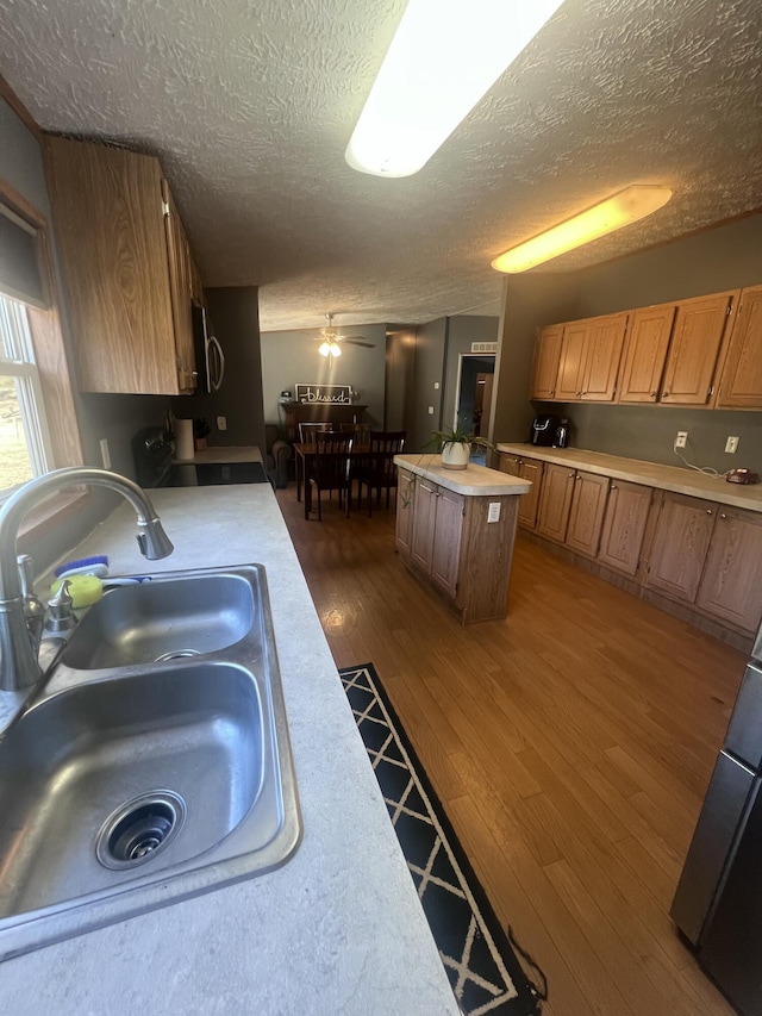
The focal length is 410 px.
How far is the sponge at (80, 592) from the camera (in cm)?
98.0
